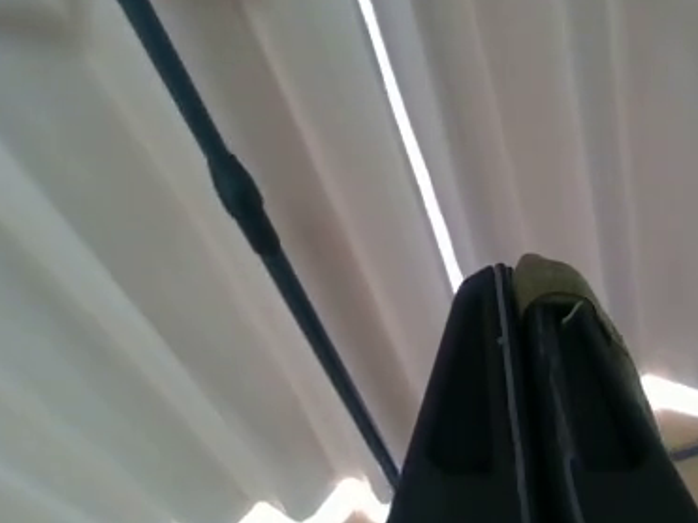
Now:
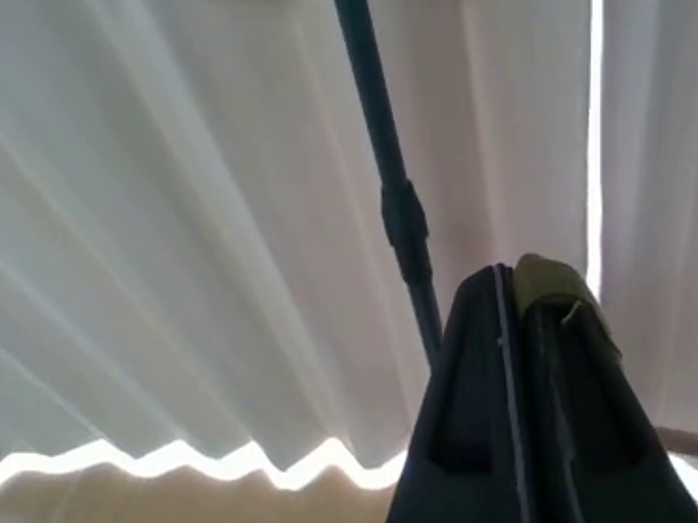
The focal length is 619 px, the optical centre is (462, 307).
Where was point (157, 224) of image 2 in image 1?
[9, 304]
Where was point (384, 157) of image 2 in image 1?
[199, 132]
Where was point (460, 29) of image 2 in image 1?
[255, 39]
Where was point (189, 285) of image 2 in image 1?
[60, 362]
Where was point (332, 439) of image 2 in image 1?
[257, 504]
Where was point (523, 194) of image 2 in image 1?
[359, 180]
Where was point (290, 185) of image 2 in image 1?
[136, 224]
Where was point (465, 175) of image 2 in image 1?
[302, 178]
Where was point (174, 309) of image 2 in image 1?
[50, 392]
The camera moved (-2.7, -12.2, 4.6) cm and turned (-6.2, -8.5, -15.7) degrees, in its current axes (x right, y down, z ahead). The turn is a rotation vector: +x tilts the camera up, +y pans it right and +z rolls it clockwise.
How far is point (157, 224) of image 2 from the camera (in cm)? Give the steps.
Match in image 1: (9, 304)
Lens distortion: small
Corrected for the turn = (9, 304) rotated by (6.2, 8.5, 15.7) degrees = (155, 139)
Disparity in y = 139 − 224 = -85 px
Pixels from centre = 139 − 307 = -168 px
Depth = (focal length × move down − pixels from centre × move ahead) / disparity = (619 × (-12.2) − (-168) × 4.6) / (-85) = (-7551.8 − (-772.8)) / (-85) = -6779 / (-85) = 79.8 cm
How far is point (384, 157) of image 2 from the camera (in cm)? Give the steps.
Match in image 1: (199, 132)
Lens distortion: small
Corrected for the turn = (199, 132) rotated by (6.2, 8.5, 15.7) degrees = (357, 14)
Disparity in y = 14 − 157 = -143 px
Pixels from centre = 14 − 307 = -293 px
Depth = (focal length × move down − pixels from centre × move ahead) / disparity = (619 × (-12.2) − (-293) × 4.6) / (-143) = (-7551.8 − (-1347.8)) / (-143) = -6204 / (-143) = 43.4 cm
